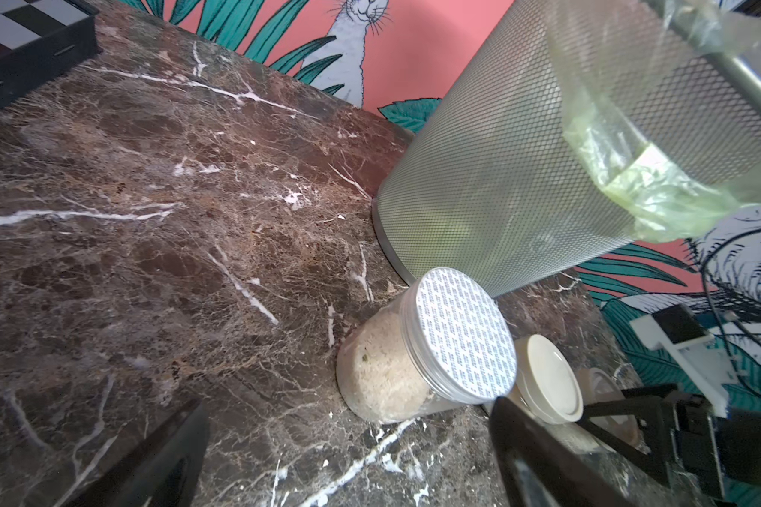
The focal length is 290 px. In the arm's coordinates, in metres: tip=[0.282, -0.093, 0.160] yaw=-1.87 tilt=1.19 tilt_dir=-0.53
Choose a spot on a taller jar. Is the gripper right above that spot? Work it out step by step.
Taller jar: at (431, 352)
Spot straight below the gripper: (240, 452)
Gap right in the picture ≈ 0.070 m
Gap up in the picture ≈ 0.039 m
Picture right, in the arm's axes = (cos(yaw), sin(yaw)) = (cos(-1.87), sin(-1.87)) = (-0.295, -0.956)
Picture up, in the arm's axes = (-sin(yaw), cos(yaw)) = (0.956, -0.295)
Move = gap right × picture right + gap up × picture up = 0.070 × (-0.295, -0.956) + 0.039 × (0.956, -0.295) = (0.017, -0.078) m
Target = tip + move = (0.282, -0.093) + (0.017, -0.078) = (0.299, -0.171) m
Length of the move = √(0.017² + (-0.078)²) = 0.080 m
Lined up (within 0.02 m)? 0.080 ≥ 0.02, so no
